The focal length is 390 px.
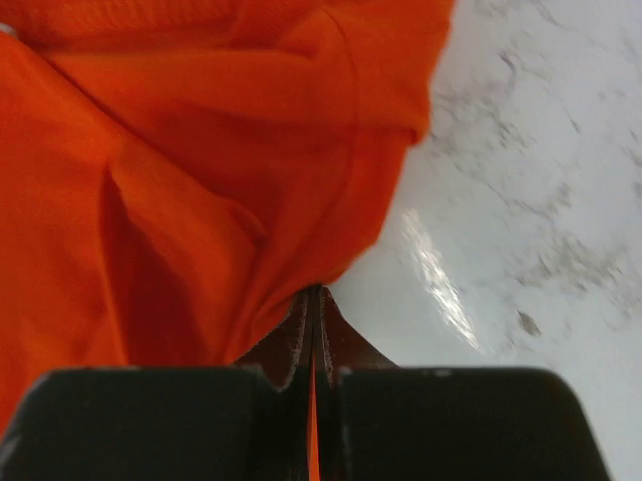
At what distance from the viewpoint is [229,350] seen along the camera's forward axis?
0.490ft

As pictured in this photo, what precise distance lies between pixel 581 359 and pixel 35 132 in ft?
0.735

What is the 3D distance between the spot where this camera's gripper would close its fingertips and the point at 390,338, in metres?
0.036

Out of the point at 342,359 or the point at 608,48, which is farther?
the point at 608,48

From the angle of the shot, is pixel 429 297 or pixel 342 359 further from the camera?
pixel 429 297

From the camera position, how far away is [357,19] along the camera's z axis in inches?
5.08

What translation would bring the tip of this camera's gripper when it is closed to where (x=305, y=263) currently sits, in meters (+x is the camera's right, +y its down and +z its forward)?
(-0.003, -0.013, -0.004)

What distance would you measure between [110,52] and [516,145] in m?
0.147

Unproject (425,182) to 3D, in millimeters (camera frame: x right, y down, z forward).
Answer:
(39, -21, 144)

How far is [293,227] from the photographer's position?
0.469 feet

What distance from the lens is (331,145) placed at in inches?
5.54

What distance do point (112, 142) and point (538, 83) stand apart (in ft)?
0.494

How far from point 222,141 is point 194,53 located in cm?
3.0

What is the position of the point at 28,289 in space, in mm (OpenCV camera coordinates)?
(-111, 18, 148)

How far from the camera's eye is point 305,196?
0.142 m

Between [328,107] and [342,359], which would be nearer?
[342,359]

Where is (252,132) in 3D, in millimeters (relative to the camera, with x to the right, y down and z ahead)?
(-24, -39, 139)

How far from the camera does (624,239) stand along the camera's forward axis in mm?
145

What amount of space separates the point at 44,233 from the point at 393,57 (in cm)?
14.2

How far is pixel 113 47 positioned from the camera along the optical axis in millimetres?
136

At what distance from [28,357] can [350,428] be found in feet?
0.559

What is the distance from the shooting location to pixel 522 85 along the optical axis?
136mm

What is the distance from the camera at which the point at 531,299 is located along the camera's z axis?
15.1cm

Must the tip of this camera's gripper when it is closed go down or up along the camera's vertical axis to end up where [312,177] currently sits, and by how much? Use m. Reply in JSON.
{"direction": "up", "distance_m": 0.044}

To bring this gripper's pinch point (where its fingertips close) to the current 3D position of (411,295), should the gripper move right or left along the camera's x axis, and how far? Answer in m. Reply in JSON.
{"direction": "right", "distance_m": 0.038}
